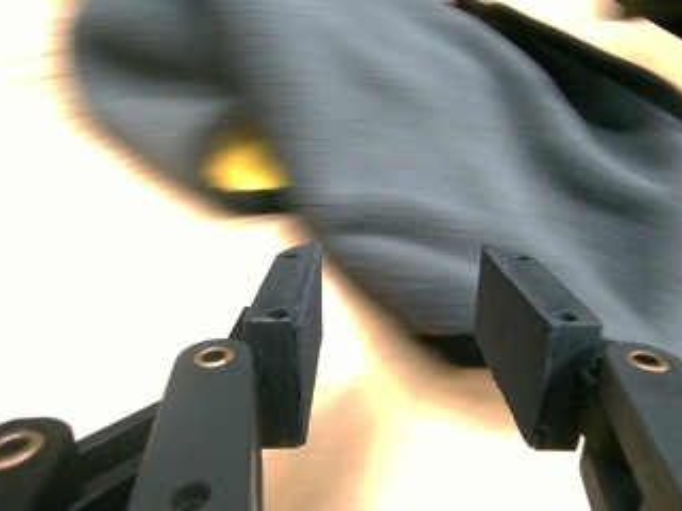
[request] Length of the straight line joining the cloth at (501, 179) and the point at (514, 77)?
(A) 74 mm (B) 147 mm
[reply] A
[request] Guess how far the point at (333, 322) is from the lens.
(A) 320 mm (B) 150 mm
[reply] B
[request] Distance of the cloth at (501, 179) from the lens?
(A) 514 mm (B) 330 mm (C) 136 mm (D) 212 mm
[reply] D
[request] From the camera's point of view, is the point at (459, 120) or the point at (165, 343) farther away?
(A) the point at (165, 343) (B) the point at (459, 120)
[reply] B
[request] Let me know the depth of the point at (288, 150).
(A) 364 mm (B) 182 mm (C) 91 mm (D) 728 mm
[reply] B
[request] In this picture, how far from the camera is the point at (54, 37)?
(A) 59 mm (B) 199 mm (C) 133 mm (D) 88 mm
[reply] B
[request] Please tell me the depth of the point at (514, 77) as seen from the camera.
(A) 248 mm (B) 121 mm
[reply] A
